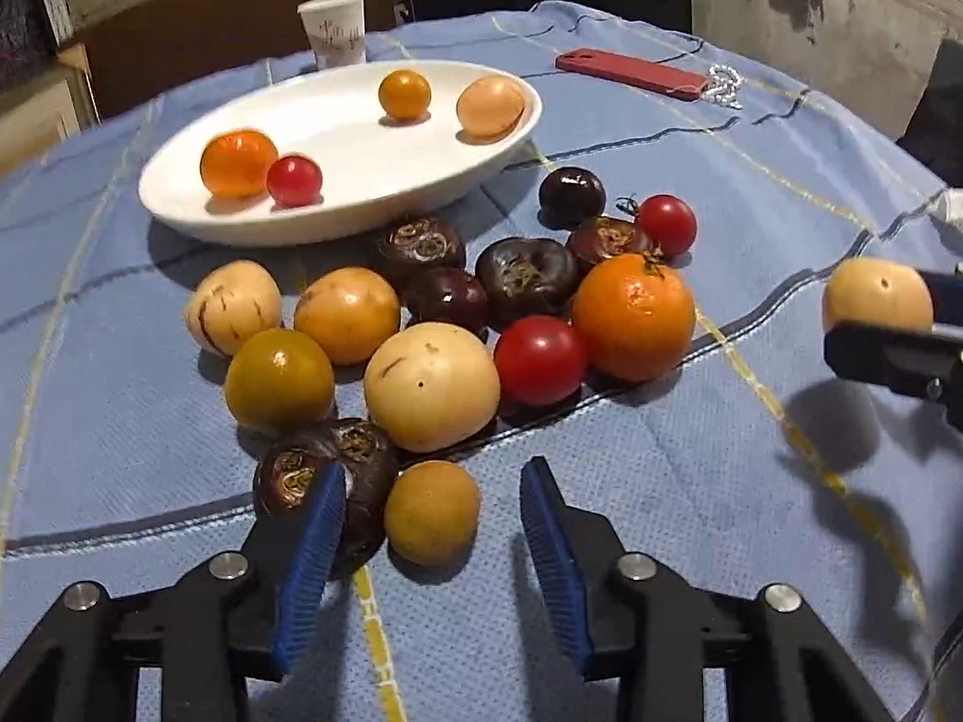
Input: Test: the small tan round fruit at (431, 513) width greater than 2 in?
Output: no
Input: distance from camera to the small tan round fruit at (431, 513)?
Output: about 12.6 cm
